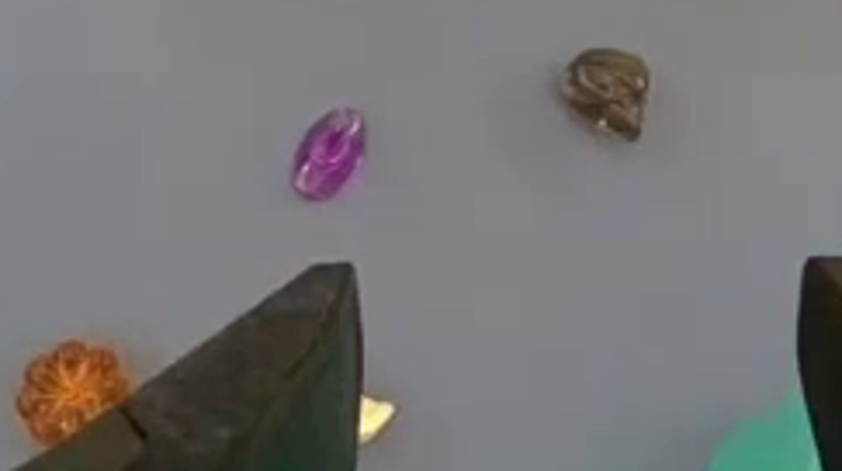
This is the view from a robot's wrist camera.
Q: In a mirrored, selfie-style preview of this shot, which way from the dark skull is the orange pumpkin: left or right?
A: right
Q: Suppose the dark skull is rotated so it points at the orange pumpkin. Does it then point left or right in the camera's view?
A: left
Q: If the photo is rotated 90 degrees clockwise, which ends up farther right: the dark skull or the orange pumpkin?
A: the dark skull
